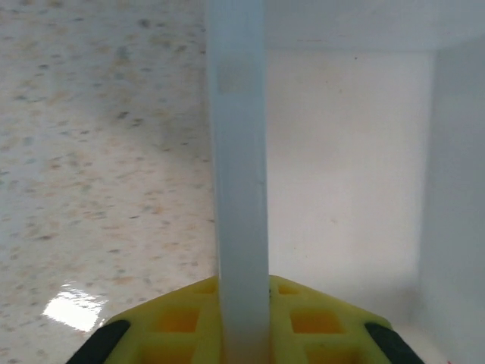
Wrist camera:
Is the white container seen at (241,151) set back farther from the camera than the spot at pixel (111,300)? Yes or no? no
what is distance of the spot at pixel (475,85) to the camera 12.6cm
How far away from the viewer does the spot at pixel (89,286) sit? 13.5cm
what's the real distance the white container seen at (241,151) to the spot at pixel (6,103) 11.7cm
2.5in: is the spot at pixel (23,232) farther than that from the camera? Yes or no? yes
